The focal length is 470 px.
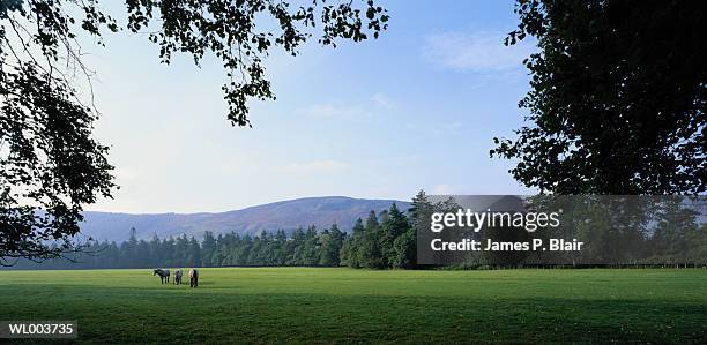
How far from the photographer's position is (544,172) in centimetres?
1722

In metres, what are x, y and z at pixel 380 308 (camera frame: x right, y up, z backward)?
(1.37, -6.89, -23.64)

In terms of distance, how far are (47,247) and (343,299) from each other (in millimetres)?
17634

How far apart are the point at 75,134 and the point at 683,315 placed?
994 inches

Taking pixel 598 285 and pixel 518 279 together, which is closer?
pixel 598 285

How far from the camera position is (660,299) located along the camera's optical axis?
92.2ft

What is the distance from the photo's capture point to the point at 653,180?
1831cm

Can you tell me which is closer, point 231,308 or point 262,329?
point 262,329

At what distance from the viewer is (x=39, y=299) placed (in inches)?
1146

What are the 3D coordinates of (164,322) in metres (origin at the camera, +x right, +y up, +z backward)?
(-7.74, -6.15, -19.17)

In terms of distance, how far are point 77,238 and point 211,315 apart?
7817mm

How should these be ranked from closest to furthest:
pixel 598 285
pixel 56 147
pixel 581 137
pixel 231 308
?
1. pixel 56 147
2. pixel 581 137
3. pixel 231 308
4. pixel 598 285

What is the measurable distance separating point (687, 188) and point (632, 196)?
3226 mm

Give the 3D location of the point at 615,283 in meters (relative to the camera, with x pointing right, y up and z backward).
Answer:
(24.42, -10.35, -43.69)

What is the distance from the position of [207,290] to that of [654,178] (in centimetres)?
3304

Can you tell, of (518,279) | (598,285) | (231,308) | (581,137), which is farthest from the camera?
(518,279)

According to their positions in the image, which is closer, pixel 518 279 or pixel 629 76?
pixel 629 76

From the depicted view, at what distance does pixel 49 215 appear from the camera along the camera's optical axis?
14.6 metres

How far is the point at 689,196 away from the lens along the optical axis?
67.6ft

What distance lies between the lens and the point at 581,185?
17719 mm

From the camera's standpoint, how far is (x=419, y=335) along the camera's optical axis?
53.4 feet

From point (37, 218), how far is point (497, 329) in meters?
16.0

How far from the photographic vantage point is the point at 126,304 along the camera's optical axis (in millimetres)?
26469
